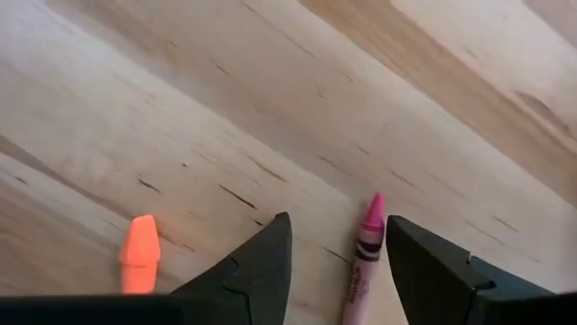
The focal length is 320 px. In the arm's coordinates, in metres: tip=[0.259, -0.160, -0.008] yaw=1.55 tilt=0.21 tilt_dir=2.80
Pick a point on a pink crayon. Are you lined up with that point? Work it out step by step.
Pink crayon: pixel (359, 267)
Going straight down, the gripper lands at: (343, 224)
Offset right in the picture: about 0.005 m
Offset up in the picture: about -0.015 m
Picture right, in the arm's axes = (cos(yaw), sin(yaw)) = (cos(1.55), sin(1.55)) = (0.021, 1.000)
Picture up, in the arm's axes = (-sin(yaw), cos(yaw)) = (-1.000, 0.021)
Move = offset right * picture right + offset up * picture up = 0.005 * (0.021, 1.000) + (-0.015) * (-1.000, 0.021) = (0.015, 0.005) m
New position = tip + move = (0.259, -0.160) + (0.015, 0.005) = (0.274, -0.155) m
Distance to move = sqrt(0.015^2 + 0.005^2) = 0.016 m
Lined up (within 0.02 m)? 0.016 < 0.02, so yes
